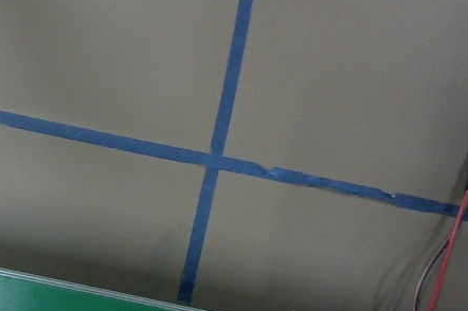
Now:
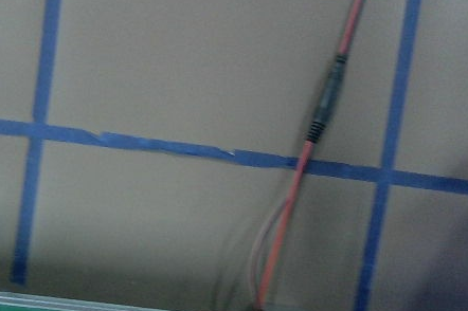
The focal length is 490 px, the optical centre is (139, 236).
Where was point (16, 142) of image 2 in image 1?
[193, 170]
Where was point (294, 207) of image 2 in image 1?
[450, 250]
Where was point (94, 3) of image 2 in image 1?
[277, 52]
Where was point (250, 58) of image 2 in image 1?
[415, 110]
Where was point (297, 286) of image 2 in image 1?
out of view
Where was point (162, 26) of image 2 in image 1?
[337, 76]
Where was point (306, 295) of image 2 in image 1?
out of view
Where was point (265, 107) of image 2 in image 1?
[427, 155]
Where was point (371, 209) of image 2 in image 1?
out of view
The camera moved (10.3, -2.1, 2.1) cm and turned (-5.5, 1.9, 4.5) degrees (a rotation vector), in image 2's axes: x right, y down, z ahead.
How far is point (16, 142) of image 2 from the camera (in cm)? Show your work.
In image 1: (193, 170)
Lens distortion: small
With the camera's turn undone = (193, 170) rotated by (5.5, -1.9, -4.5) degrees = (170, 118)
Shift in x = 170 - 16 = 154 px
Pixels from centre = 170 - 139 = 31 px
Depth = (focal length * move right - pixels from centre * move ahead) / shift = (490 * 10.3 - 31 * 2.1) / 154 = (5047 - 65.1) / 154 = 4981.9 / 154 = 32.3 cm
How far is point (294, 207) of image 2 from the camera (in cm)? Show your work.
In image 1: (450, 250)
Lens distortion: small
With the camera's turn undone = (450, 250) rotated by (5.5, -1.9, -4.5) degrees = (427, 180)
Shift in x = 427 - 294 = 133 px
Pixels from centre = 427 - 139 = 288 px
Depth = (focal length * move right - pixels from centre * move ahead) / shift = (490 * 10.3 - 288 * 2.1) / 133 = (5047 - 604.8) / 133 = 4442.2 / 133 = 33.4 cm
